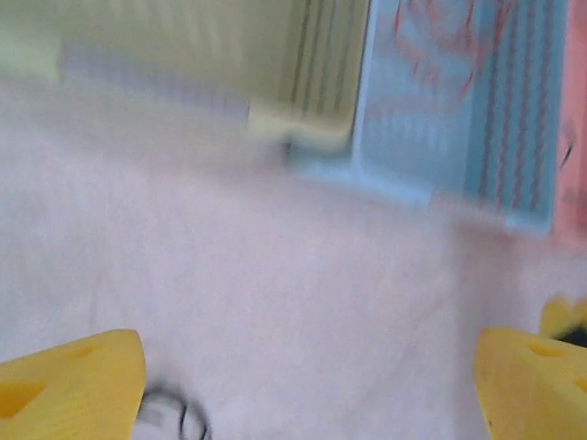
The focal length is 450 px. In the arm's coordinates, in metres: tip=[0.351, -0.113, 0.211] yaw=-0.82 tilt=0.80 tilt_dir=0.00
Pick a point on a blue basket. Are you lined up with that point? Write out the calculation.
Blue basket: at (458, 105)
Where the gripper would land if it went straight down: (106, 275)
Gap right in the picture: about 0.297 m
Gap up in the picture: about 0.137 m
Picture right, in the arm's axes = (cos(yaw), sin(yaw)) = (cos(-0.82), sin(-0.82)) = (0.682, -0.731)
Picture up, in the arm's axes = (-sin(yaw), cos(yaw)) = (0.731, 0.682)
Move = gap right * picture right + gap up * picture up = 0.297 * (0.682, -0.731) + 0.137 * (0.731, 0.682) = (0.303, -0.124) m
Target = tip + move = (0.351, -0.113) + (0.303, -0.124) = (0.654, -0.237) m
Length of the move = sqrt(0.303^2 + (-0.124)^2) = 0.327 m
Lined up (within 0.02 m)? 0.327 >= 0.02, so no
